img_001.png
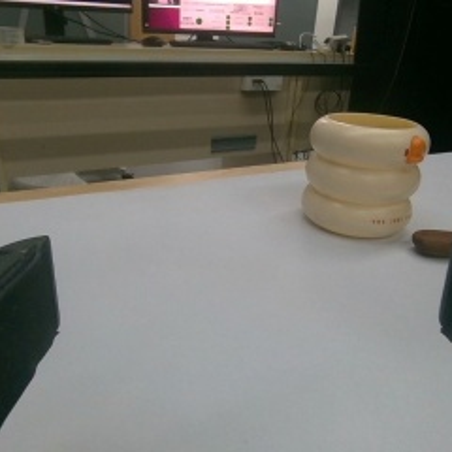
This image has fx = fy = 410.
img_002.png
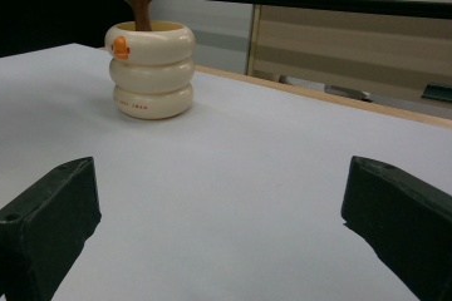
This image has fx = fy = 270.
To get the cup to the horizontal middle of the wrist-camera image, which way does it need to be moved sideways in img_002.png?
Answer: right
